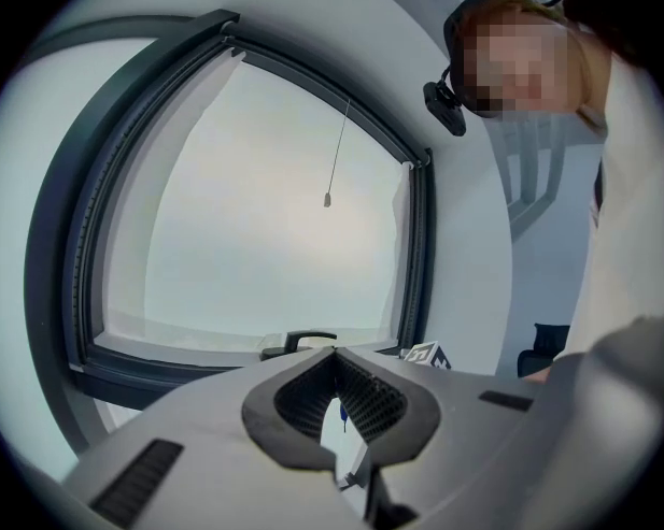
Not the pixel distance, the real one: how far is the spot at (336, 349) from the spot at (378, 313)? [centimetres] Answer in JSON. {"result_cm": 45}
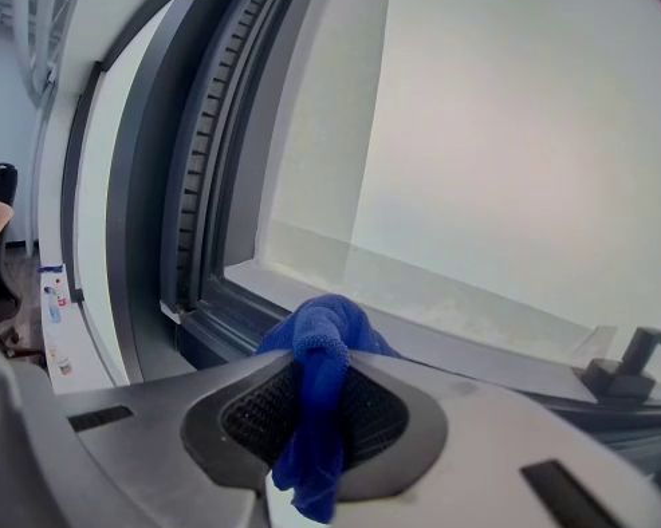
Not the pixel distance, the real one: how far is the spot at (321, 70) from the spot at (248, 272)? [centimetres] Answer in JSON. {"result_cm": 21}
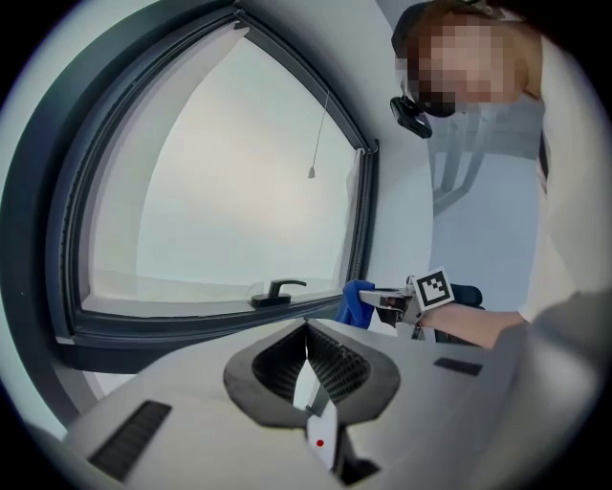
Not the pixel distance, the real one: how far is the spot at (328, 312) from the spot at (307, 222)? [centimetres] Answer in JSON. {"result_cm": 32}
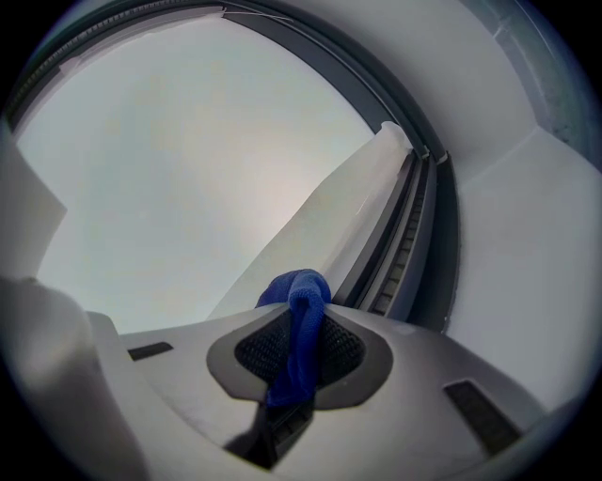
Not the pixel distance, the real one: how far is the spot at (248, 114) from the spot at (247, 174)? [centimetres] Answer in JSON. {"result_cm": 9}
